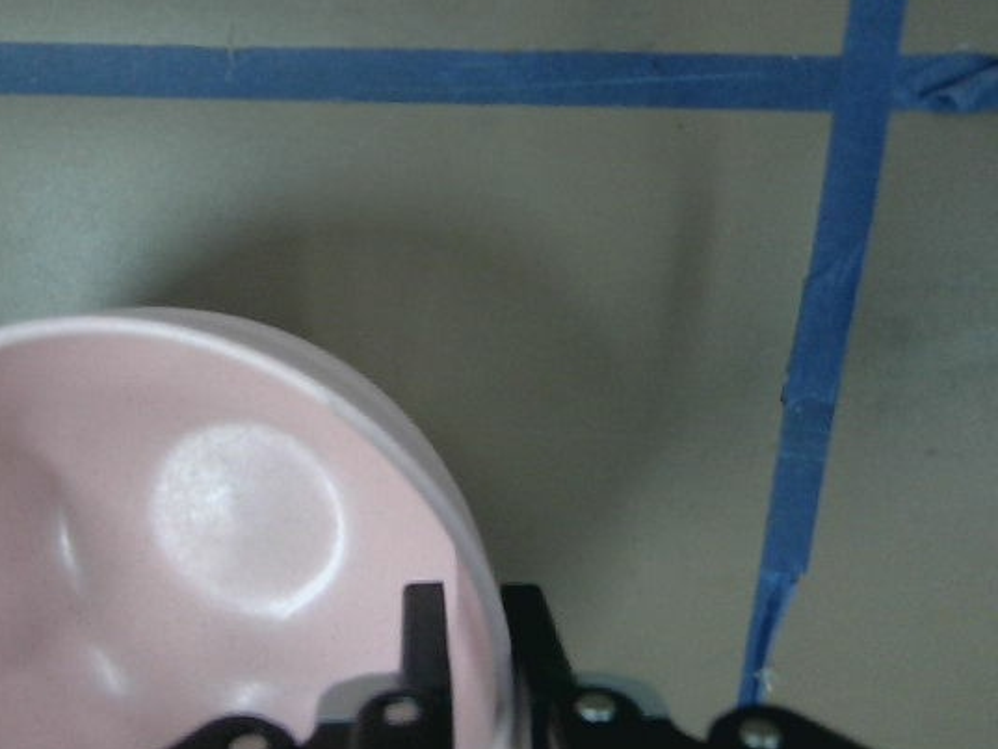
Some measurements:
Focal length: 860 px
For alignment with the small pink bowl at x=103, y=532, how much vertical motion in the tool frame does the gripper need, in cm? Count down as positive. -1.2
Tell me how far into the scene the small pink bowl sits, measured from the camera. I need it in cm. 18.4
